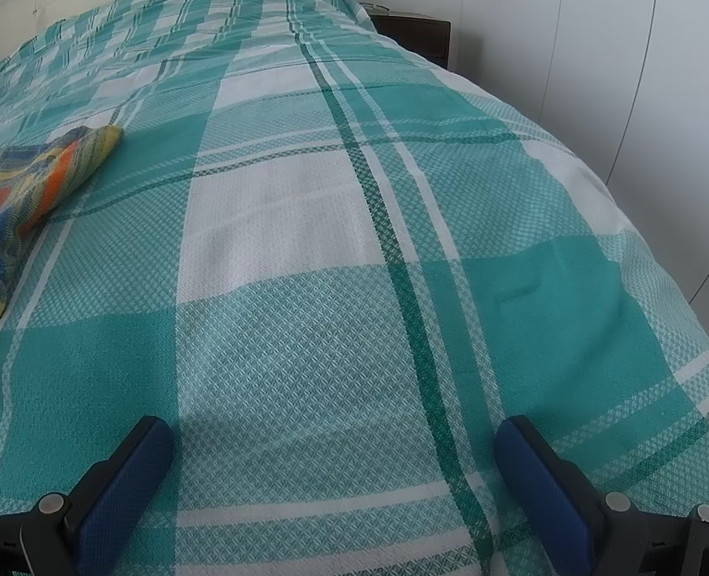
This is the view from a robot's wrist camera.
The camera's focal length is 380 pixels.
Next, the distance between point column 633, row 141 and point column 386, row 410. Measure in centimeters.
100.0
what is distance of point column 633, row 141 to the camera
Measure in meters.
0.700
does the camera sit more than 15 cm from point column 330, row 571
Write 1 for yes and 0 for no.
0
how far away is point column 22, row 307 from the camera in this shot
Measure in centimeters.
11.4
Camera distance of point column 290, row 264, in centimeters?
12.3
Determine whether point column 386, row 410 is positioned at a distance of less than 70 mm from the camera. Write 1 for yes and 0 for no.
0
